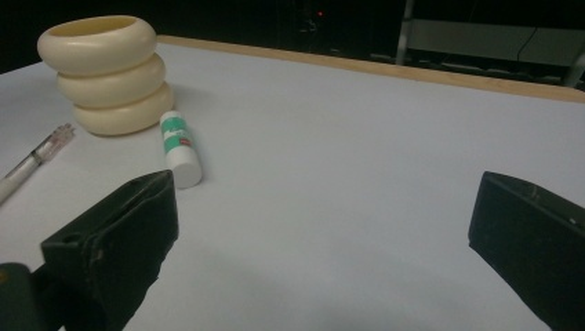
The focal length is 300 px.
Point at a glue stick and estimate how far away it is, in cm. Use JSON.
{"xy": [181, 159], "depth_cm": 23.7}
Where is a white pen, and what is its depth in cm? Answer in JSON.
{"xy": [46, 151], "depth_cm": 28.6}
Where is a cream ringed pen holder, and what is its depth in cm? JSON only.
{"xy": [95, 48], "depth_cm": 25.7}
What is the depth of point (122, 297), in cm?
6.3
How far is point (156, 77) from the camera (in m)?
0.304
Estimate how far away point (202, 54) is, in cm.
50.8
